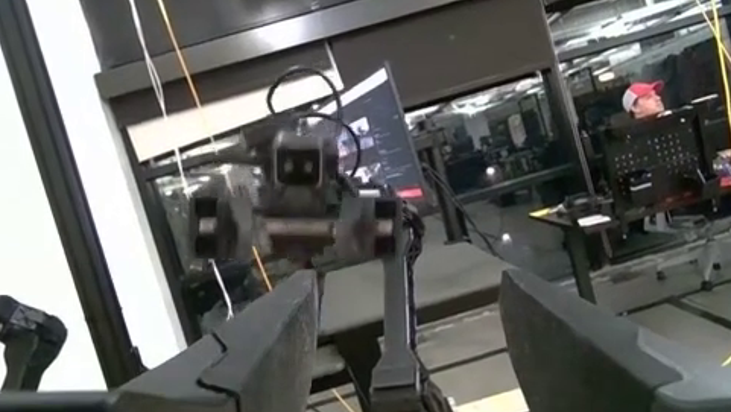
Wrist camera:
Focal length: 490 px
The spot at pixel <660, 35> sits 3.5 m from the camera.
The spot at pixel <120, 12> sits 3.6 m from the camera.
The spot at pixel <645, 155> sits 2.3 m from the camera.
